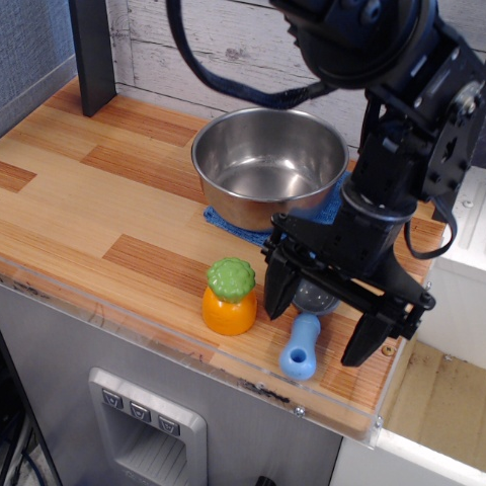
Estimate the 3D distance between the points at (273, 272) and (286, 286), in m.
0.011
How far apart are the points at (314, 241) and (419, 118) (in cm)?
11.1
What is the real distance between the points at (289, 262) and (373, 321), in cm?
5.8
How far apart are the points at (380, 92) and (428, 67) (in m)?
0.026
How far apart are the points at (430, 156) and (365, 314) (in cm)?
10.6
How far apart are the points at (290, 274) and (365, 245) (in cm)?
5.4
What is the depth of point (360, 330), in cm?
35.3
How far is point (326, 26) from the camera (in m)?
0.191
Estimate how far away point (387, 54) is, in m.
0.210
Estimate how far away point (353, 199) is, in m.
0.315
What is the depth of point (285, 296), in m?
0.387
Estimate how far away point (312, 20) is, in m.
0.195
